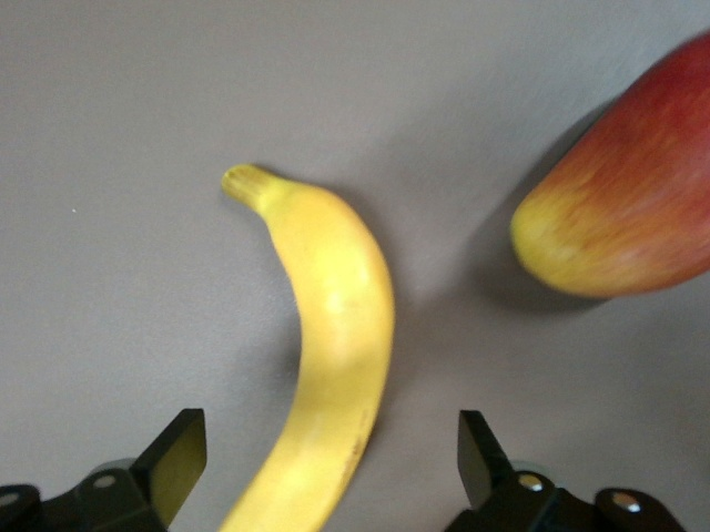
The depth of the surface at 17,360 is 22.1 cm.
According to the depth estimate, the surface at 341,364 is 16.3 cm from the camera.
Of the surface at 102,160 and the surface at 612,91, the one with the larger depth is the surface at 102,160.
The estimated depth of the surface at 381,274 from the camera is 16.9 cm.
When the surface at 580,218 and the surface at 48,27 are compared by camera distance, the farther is the surface at 48,27.
